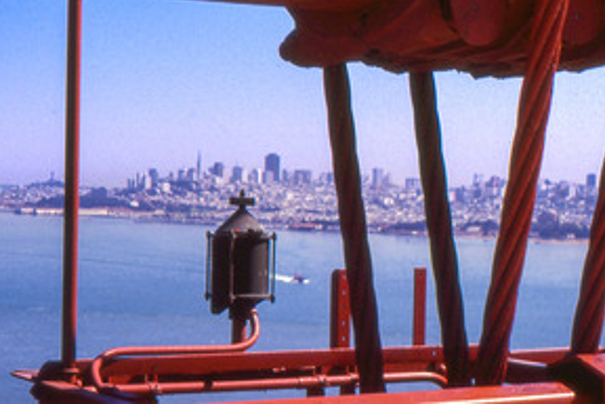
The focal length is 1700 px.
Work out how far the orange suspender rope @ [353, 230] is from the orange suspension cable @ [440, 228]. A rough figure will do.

around 0.3 metres

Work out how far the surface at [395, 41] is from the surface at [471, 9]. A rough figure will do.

around 0.2 metres

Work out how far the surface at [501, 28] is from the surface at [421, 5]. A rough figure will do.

around 0.2 metres

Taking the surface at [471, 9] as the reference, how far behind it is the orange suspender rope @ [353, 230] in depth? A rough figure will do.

around 0.6 metres

